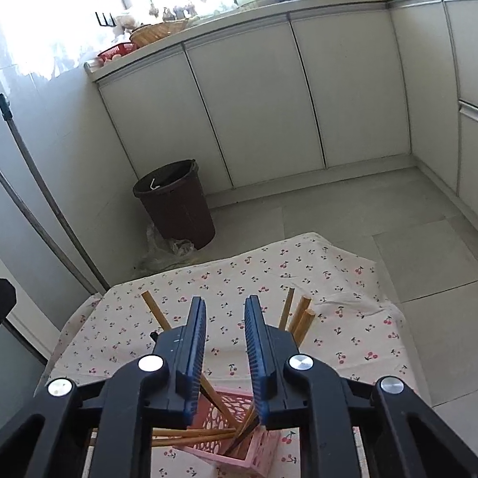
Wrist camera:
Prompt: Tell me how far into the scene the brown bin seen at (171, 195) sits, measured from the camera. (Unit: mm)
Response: 994 millimeters

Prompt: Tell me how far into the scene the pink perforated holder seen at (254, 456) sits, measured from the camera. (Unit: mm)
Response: 205 millimeters

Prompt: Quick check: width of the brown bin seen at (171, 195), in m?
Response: 0.21 meters

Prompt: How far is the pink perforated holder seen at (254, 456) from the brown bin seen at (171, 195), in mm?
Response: 878 millimeters

